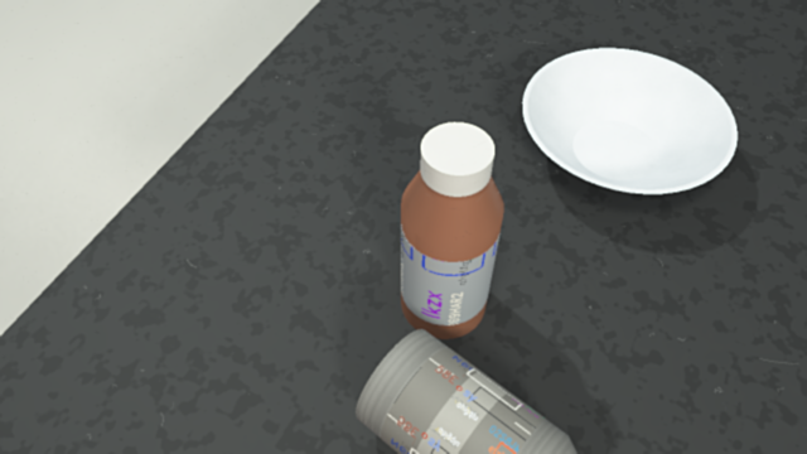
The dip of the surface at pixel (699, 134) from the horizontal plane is 41°.
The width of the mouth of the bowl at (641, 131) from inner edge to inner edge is 12.3 cm.
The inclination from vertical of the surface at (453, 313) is 0°.
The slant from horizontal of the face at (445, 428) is 28°.
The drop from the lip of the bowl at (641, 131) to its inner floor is 3.1 cm.
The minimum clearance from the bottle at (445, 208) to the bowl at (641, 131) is 7.5 cm.
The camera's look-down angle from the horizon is 52°.
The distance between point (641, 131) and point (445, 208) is 22.4 cm.
